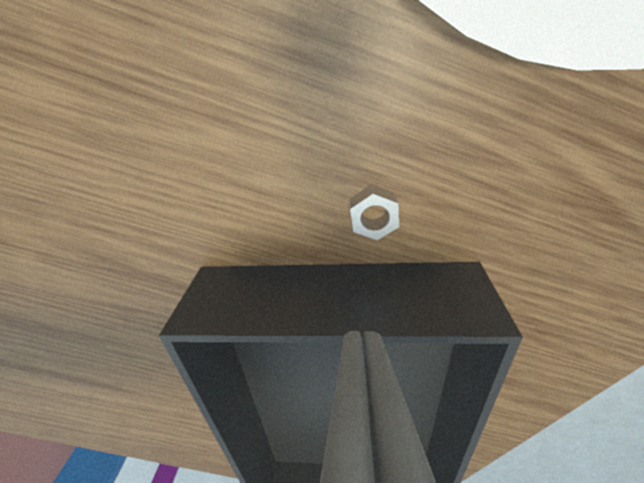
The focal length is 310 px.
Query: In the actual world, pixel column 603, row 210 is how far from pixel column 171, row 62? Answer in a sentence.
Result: The vector from pixel column 603, row 210 to pixel column 171, row 62 has a length of 24.2 cm.
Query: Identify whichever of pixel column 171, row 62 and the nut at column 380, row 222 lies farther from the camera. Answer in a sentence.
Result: Of pixel column 171, row 62 and the nut at column 380, row 222, the more remote from the camera is the nut at column 380, row 222.
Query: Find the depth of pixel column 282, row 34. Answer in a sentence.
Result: Relative to the camera, pixel column 282, row 34 sits at a depth of 14.0 cm.
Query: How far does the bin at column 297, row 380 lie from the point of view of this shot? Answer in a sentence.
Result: The range from the camera to the bin at column 297, row 380 is 28.7 cm.
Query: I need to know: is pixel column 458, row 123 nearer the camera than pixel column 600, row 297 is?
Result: Yes.
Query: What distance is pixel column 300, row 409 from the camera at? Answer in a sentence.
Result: Pixel column 300, row 409 appears at a camera distance of 31.4 cm.
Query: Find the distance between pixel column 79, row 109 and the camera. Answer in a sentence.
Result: Along the camera's viewing axis, pixel column 79, row 109 is 16.5 cm out.
